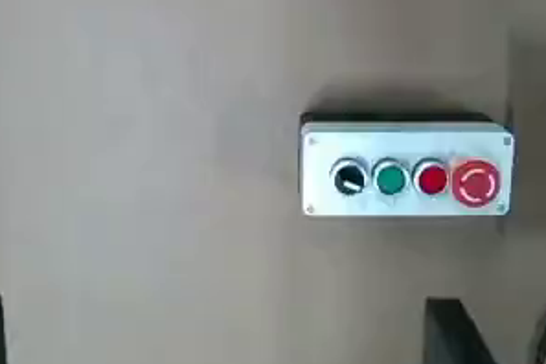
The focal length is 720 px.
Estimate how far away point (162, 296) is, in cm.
67.3
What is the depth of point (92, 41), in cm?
62.7
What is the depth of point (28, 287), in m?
0.672
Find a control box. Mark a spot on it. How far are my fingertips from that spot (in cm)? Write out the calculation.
Where the fingertips would meet: pixel (219, 309), depth ≈ 15.6 cm
Control box: pixel (361, 168), depth ≈ 57.4 cm
Forward = object depth - fingertip depth = 57.4 - 15.6 = 41.8 cm
Right of the fingertips ≈ 9.2 cm
Down from the fingertips ≈ 2.2 cm
Total distance = √(forward² + right² + down²) = √(41.8² + 9.2² + 2.2²) = 42.9 cm
